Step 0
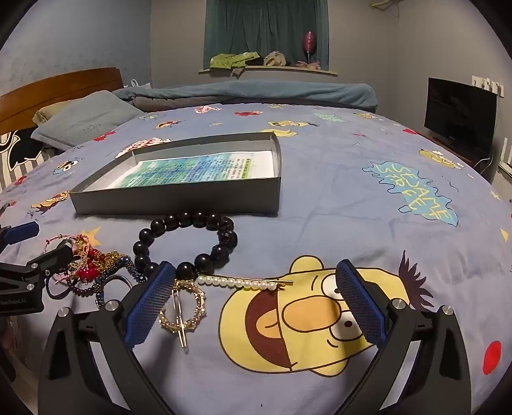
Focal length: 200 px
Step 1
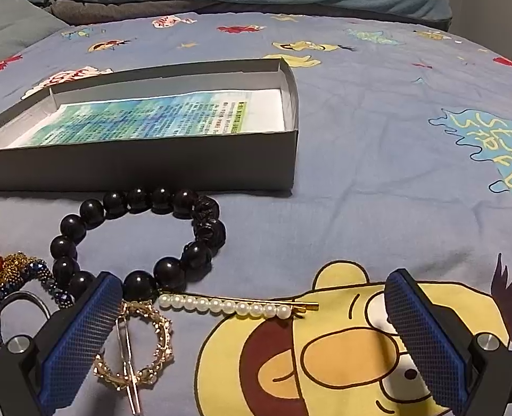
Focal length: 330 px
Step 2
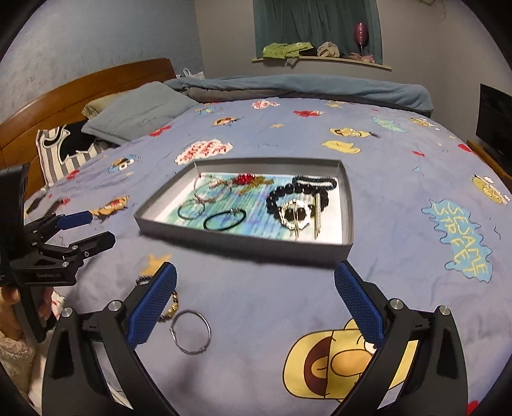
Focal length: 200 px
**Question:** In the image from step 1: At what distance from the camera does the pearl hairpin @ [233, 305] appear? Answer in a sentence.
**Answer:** The z-distance from the camera to the pearl hairpin @ [233, 305] is 13.2 cm.

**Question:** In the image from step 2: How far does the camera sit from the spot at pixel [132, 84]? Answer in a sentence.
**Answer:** The spot at pixel [132, 84] appears at a camera distance of 107.3 cm.

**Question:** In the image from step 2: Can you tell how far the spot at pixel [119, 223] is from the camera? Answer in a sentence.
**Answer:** Along the camera's viewing axis, the spot at pixel [119, 223] is 30.2 cm out.

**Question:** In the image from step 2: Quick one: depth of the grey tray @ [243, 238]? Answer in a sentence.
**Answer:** The estimated depth of the grey tray @ [243, 238] from the camera is 19.8 cm.

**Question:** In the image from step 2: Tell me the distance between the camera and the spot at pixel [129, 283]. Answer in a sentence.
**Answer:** The distance from the camera to the spot at pixel [129, 283] is 21.1 cm.

